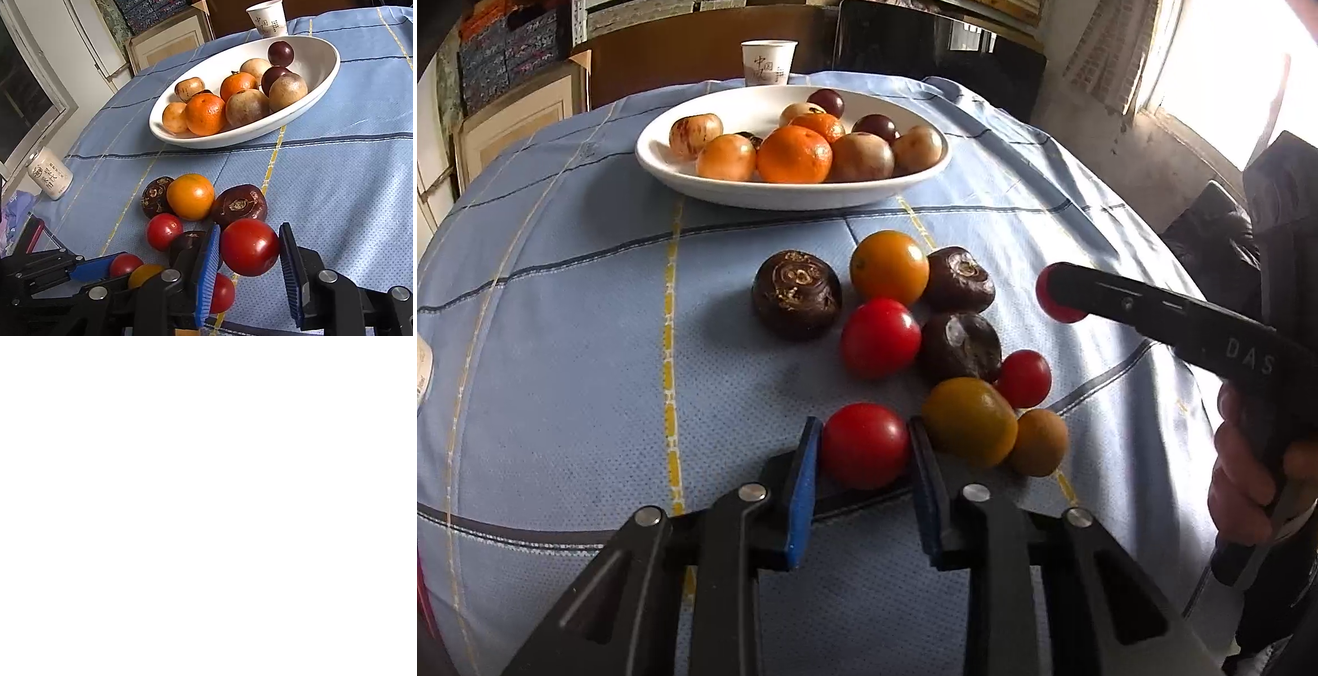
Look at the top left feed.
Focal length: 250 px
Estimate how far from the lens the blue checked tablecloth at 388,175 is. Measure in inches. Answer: I'd estimate 5.7 in.
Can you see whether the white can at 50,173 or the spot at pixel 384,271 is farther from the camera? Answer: I'd go with the white can at 50,173.
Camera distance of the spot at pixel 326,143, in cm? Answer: It's 19.9 cm away.
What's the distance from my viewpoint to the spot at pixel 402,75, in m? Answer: 0.208 m.
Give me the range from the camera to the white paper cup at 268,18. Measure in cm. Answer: Maybe 38.8 cm.
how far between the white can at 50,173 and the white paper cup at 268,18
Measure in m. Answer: Just about 0.486 m.
